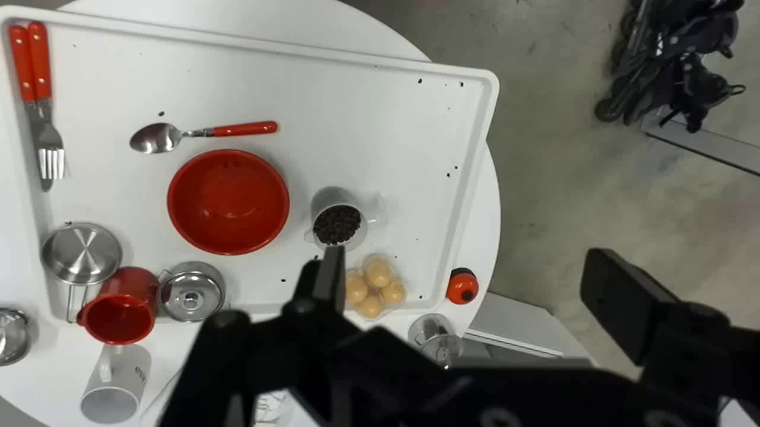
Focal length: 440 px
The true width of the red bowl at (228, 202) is 165 millimeters.
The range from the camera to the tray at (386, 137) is 678 millimeters.
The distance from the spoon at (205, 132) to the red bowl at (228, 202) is 107 millimeters.
